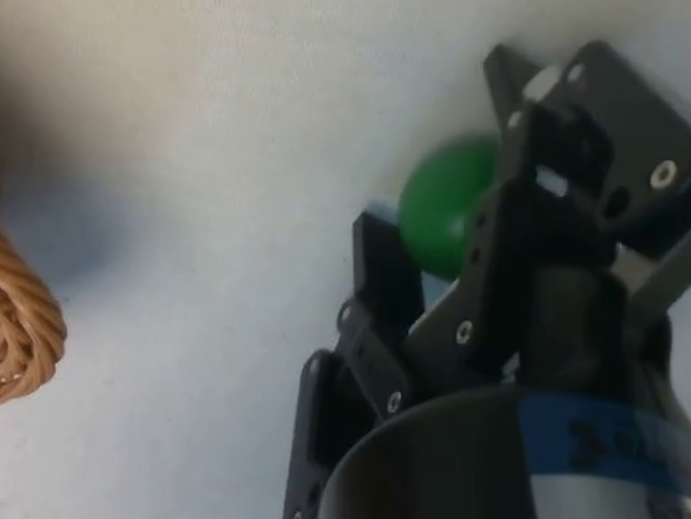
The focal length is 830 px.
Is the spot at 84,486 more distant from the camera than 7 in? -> yes
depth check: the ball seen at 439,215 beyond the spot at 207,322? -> no
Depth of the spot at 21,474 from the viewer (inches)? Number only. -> 14.3
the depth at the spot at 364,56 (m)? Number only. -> 0.241
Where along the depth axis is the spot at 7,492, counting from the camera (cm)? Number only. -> 37.0
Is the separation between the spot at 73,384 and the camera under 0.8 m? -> yes
